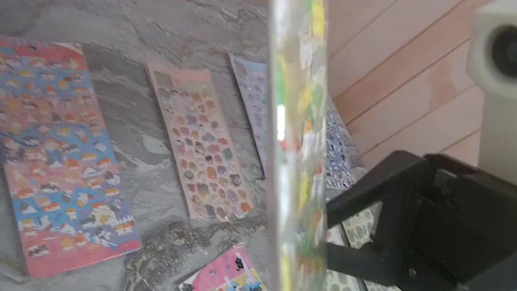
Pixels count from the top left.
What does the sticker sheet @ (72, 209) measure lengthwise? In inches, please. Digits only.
8.4
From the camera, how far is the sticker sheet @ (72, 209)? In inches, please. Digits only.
14.4
